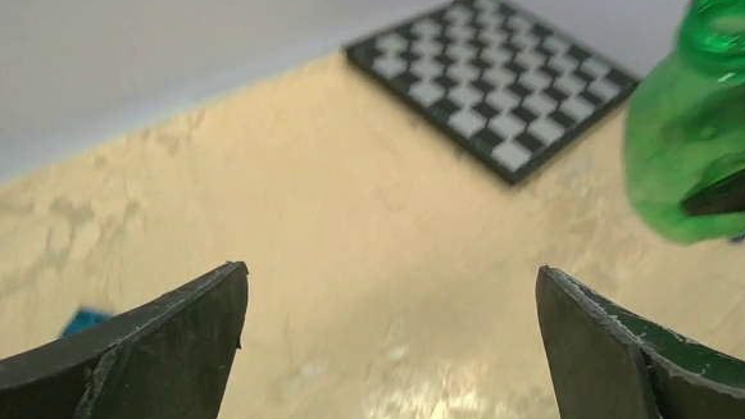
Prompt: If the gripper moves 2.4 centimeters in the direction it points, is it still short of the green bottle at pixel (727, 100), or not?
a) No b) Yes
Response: b

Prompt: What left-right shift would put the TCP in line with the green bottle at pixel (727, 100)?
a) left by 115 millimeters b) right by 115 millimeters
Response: b

